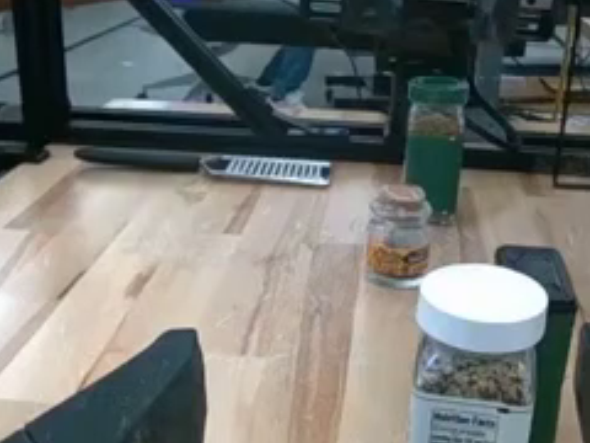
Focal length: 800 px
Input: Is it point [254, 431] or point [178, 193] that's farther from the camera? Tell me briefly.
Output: Point [178, 193] lies farther out.
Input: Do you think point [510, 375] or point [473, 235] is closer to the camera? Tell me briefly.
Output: That would be point [510, 375].
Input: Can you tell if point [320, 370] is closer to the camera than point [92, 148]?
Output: Yes
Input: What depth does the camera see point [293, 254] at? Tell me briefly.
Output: Around 561 millimeters.
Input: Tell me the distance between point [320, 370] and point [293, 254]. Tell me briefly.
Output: Straight line: 145 millimeters.
